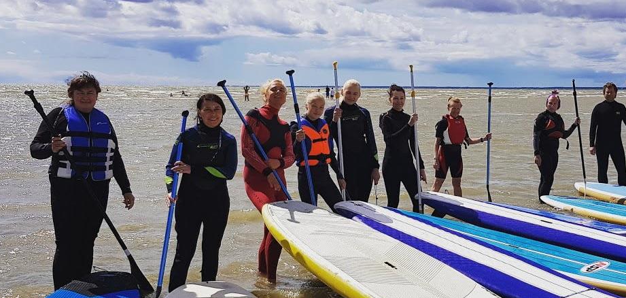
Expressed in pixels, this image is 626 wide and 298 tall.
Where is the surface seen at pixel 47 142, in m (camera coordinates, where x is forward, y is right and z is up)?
(4.95, -1.73, 0.03)

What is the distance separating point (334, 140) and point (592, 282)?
297 centimetres

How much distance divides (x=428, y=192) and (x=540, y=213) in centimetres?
135

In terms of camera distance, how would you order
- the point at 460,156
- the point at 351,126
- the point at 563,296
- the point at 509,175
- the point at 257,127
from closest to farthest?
the point at 563,296 < the point at 257,127 < the point at 351,126 < the point at 460,156 < the point at 509,175

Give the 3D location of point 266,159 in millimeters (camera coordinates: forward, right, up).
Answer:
(5964, -373, -90)

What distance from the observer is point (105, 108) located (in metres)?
39.1

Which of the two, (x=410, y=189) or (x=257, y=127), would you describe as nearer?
(x=257, y=127)

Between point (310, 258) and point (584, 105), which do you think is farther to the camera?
point (584, 105)

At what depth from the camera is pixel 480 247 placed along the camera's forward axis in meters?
5.90

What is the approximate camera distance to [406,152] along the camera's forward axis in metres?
7.68

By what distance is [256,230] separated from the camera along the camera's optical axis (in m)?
8.47

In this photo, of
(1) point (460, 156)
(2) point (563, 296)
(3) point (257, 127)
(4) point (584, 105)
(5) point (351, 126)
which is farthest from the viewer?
(4) point (584, 105)

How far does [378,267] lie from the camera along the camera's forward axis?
5123mm

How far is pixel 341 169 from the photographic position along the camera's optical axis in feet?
23.5

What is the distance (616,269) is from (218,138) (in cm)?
348

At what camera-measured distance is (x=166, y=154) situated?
52.9 ft

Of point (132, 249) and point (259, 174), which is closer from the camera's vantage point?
point (259, 174)

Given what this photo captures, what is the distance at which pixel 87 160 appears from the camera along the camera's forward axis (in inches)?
197

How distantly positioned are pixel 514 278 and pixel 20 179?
9.59 metres

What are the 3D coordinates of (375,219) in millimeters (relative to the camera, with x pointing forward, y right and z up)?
(6525, 583, -655)

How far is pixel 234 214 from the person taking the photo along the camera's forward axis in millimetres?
9403

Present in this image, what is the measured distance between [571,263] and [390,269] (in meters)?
1.89

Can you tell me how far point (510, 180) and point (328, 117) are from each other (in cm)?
595
